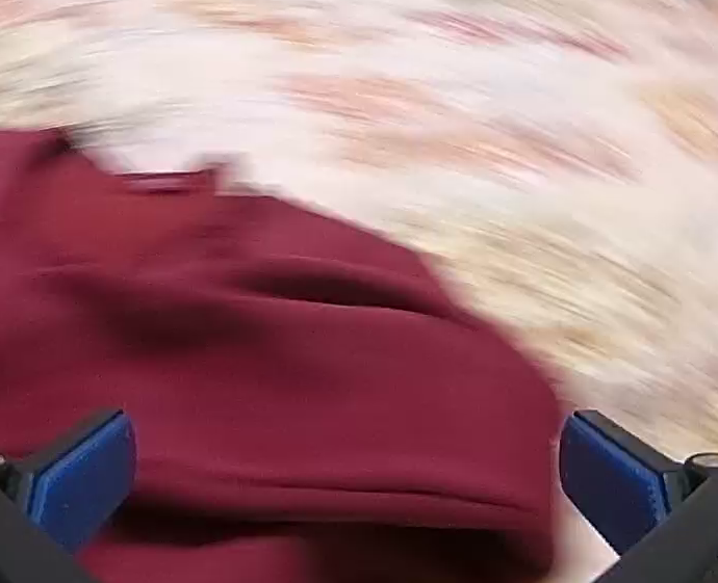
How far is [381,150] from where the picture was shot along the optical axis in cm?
50.9

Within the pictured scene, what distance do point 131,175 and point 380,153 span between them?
0.535ft

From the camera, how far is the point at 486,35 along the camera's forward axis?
0.78 metres

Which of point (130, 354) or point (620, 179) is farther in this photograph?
point (620, 179)

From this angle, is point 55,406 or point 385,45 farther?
point 385,45

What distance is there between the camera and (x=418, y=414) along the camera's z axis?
9.41 inches

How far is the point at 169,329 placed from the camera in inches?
9.92

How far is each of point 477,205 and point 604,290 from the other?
0.10m

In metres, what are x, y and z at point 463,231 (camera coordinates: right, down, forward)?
(0.057, -0.032, 0.416)

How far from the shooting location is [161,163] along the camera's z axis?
0.47 metres

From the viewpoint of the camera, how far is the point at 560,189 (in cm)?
46.9

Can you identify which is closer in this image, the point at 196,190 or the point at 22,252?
the point at 22,252

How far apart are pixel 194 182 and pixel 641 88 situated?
435mm

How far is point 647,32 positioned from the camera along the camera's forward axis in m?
0.85

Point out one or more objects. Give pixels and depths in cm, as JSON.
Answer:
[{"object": "sweater", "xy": [91, 303], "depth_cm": 25.5}]

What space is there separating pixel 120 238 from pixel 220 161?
12.3 cm

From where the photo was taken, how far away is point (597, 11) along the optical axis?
930 millimetres

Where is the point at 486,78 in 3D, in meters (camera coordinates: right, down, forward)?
(0.112, -0.186, 0.653)
